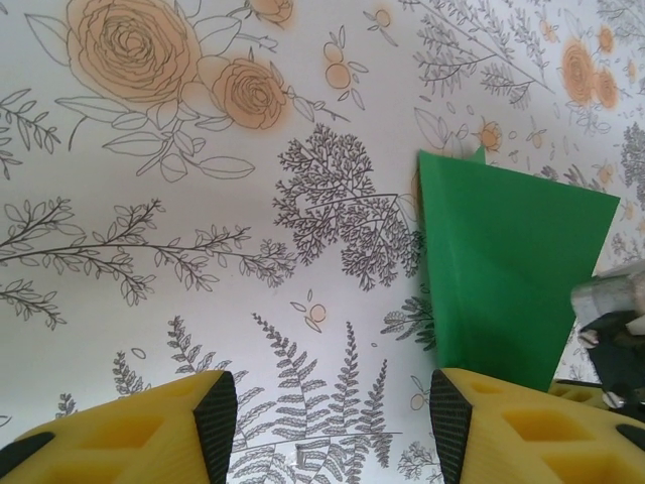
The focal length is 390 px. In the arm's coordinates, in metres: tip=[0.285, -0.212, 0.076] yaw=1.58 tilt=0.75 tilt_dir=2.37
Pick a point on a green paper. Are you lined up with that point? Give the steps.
Green paper: at (516, 239)
Spot straight below the gripper: (241, 344)
Offset right in the picture: about 0.131 m
Offset up in the picture: about 0.040 m
Picture right, in the arm's axes = (cos(yaw), sin(yaw)) = (cos(1.58), sin(1.58)) = (-0.009, 1.000)
Picture up, in the arm's axes = (-sin(yaw), cos(yaw)) = (-1.000, -0.009)
Move = offset right * picture right + offset up * picture up = 0.131 * (-0.009, 1.000) + 0.040 * (-1.000, -0.009) = (-0.041, 0.131) m
New position = tip + move = (0.285, -0.212) + (-0.041, 0.131) = (0.244, -0.081) m
Distance to move = sqrt((-0.041)^2 + 0.131^2) = 0.137 m
Lined up (within 0.02 m)? 0.137 >= 0.02, so no
